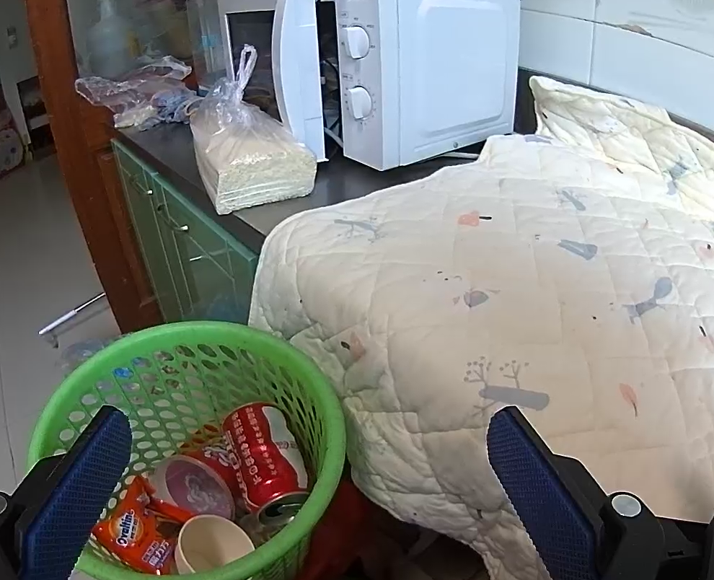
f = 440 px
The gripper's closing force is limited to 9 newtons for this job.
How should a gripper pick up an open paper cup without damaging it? Grip it gently by the sides so the thin wall does not crush.
How far does the camera sit from the orange Ovaltine packet at (136, 534), in centimeters? Format: JSON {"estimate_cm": 31.0}
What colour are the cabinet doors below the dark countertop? The cabinet doors are green.
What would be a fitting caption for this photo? Kitchen corner with basket and quilted cover
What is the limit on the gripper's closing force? 9 newtons
